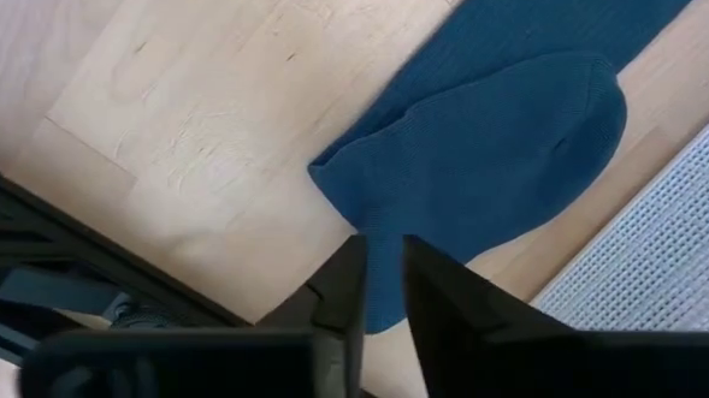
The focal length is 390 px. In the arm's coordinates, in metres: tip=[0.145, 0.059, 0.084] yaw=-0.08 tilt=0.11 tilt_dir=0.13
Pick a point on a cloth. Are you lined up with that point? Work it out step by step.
Cloth: pixel (479, 144)
Spot straight below the gripper: (346, 163)
Offset right in the image ≈ 0.064 m
Offset up in the image ≈ 0.009 m
Image right, in the arm's axes = (cos(yaw), sin(yaw)) = (cos(-0.08), sin(-0.08)) = (0.997, -0.080)
Image up, in the arm's axes = (-sin(yaw), cos(yaw)) = (0.080, 0.997)
Move = offset right * image right + offset up * image up = 0.064 * (0.997, -0.080) + 0.009 * (0.080, 0.997) = (0.065, 0.004) m
Goal = tip + move = (0.145, 0.059) + (0.065, 0.004) = (0.210, 0.063) m
Distance to move = sqrt(0.065^2 + 0.004^2) = 0.065 m
Lined up (within 0.02 m)? 0.065 >= 0.02, so no
